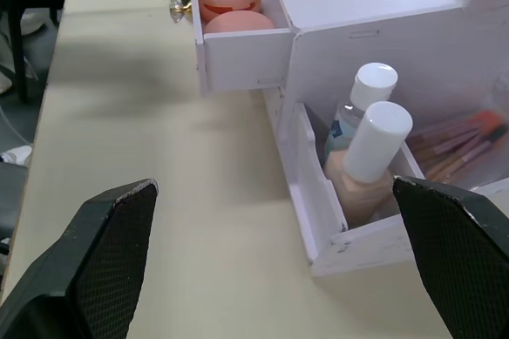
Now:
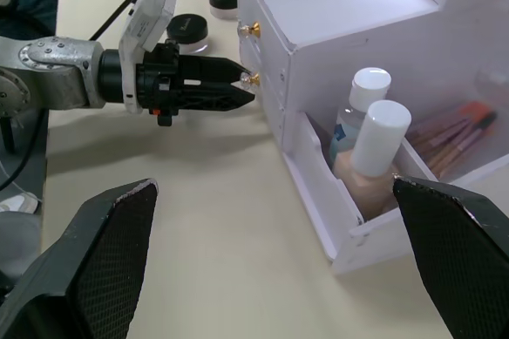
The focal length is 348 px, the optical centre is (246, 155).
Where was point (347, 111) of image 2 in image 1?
[346, 107]
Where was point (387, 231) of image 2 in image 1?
[370, 241]
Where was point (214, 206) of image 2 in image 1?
[199, 190]
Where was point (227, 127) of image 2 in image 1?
[224, 108]
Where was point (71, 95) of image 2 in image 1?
moved
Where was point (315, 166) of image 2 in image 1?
[306, 161]
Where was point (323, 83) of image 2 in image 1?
[326, 73]
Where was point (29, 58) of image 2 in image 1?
moved
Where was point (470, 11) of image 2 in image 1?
[498, 12]
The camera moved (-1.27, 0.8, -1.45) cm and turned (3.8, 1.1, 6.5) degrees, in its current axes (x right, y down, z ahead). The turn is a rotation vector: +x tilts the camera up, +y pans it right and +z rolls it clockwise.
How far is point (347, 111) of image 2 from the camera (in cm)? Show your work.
Same point in image 1: (346, 107)
Lens distortion: small
Corrected for the turn = (346, 107) rotated by (-3.8, -1.1, -6.5) degrees = (333, 120)
Disparity in x = 333 - 347 = -14 px
Pixels from centre = 333 - 246 = 87 px
Depth = (focal length * move right - pixels from centre * move ahead) / disparity = (348 * (-1.27) - 87 * (-1.45)) / (-14) = (-441.96 - (-126.15)) / (-14) = -315.81 / (-14) = 22.6 cm
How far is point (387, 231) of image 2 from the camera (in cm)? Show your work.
Same point in image 1: (370, 241)
Lens distortion: small
Corrected for the turn = (370, 241) rotated by (-3.8, -1.1, -6.5) degrees = (375, 251)
Disparity in y = 251 - 231 = 20 px
Pixels from centre = 251 - 155 = 96 px
Depth = (focal length * move down - pixels from centre * move ahead) / disparity = (348 * 0.8 - 96 * (-1.45)) / 20 = (278.4 - (-139.2)) / 20 = 417.6 / 20 = 20.9 cm
